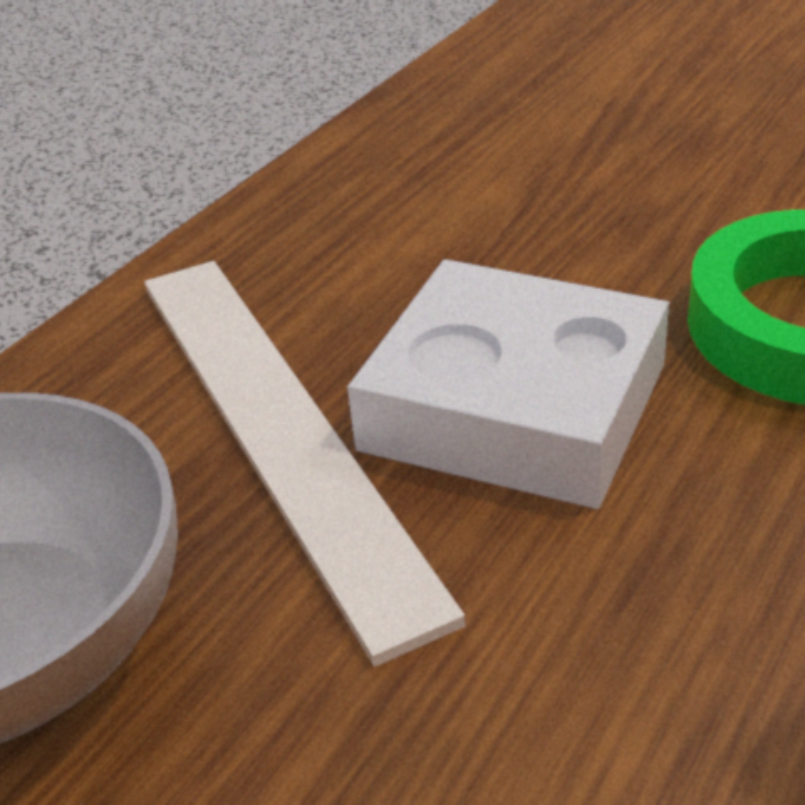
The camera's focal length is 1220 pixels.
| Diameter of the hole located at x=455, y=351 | 35 millimetres |
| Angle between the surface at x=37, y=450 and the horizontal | 67 degrees |
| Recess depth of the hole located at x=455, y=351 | 5 millimetres |
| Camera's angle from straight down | 51 degrees |
